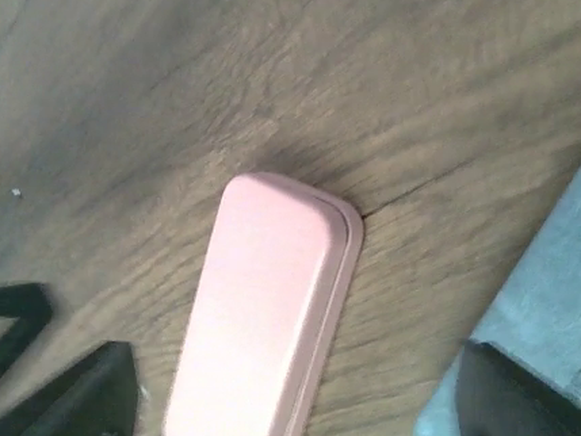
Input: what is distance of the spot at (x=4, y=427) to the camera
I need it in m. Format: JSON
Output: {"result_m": 0.065}
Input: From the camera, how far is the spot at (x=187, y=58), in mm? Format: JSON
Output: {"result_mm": 323}
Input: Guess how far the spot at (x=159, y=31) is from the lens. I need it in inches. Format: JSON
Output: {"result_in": 13.4}
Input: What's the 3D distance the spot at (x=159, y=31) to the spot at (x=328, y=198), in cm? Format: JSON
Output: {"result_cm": 18.1}
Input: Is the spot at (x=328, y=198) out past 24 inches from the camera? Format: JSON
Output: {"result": false}
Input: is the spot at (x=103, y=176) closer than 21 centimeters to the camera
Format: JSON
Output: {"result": false}
